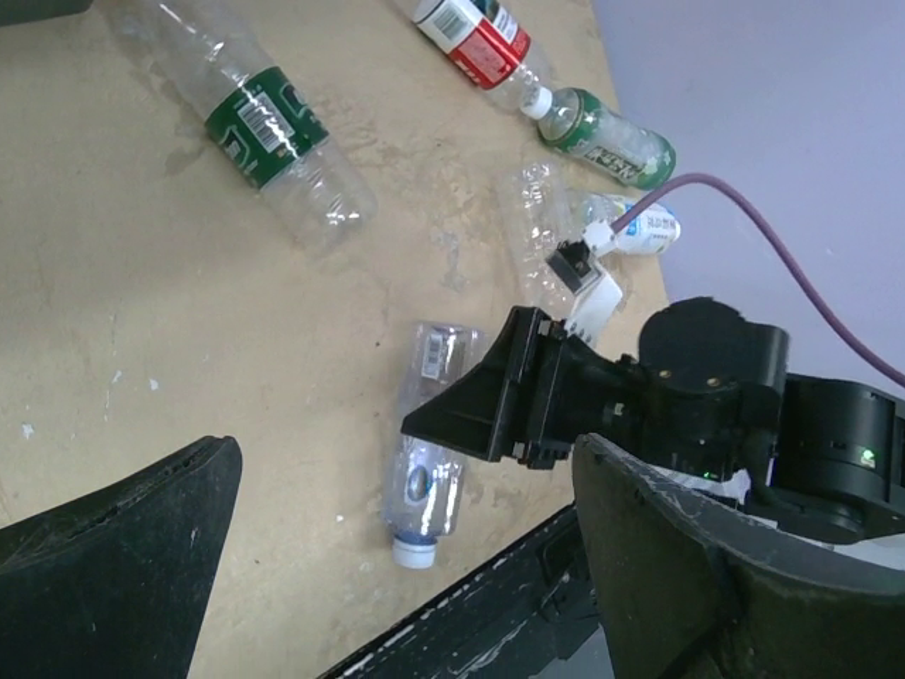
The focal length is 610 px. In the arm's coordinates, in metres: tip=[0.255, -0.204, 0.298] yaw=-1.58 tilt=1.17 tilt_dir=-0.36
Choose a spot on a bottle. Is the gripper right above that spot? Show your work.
Bottle: at (232, 84)
Where the gripper would land: (124, 458)
Gap right in the picture ≈ 0.027 m
Gap up in the picture ≈ 0.233 m
Picture right, in the arm's axes = (cos(yaw), sin(yaw)) = (cos(-1.58), sin(-1.58)) = (-0.009, -1.000)
Picture up, in the arm's axes = (-sin(yaw), cos(yaw)) = (1.000, -0.009)
Move = gap right * picture right + gap up * picture up = 0.027 * (-0.009, -1.000) + 0.233 * (1.000, -0.009) = (0.233, -0.029) m
Target = tip + move = (0.255, -0.204) + (0.233, -0.029) = (0.488, -0.233) m
Distance to move = sqrt(0.233^2 + (-0.029)^2) = 0.235 m
Lined up (within 0.02 m)? 0.235 >= 0.02, so no
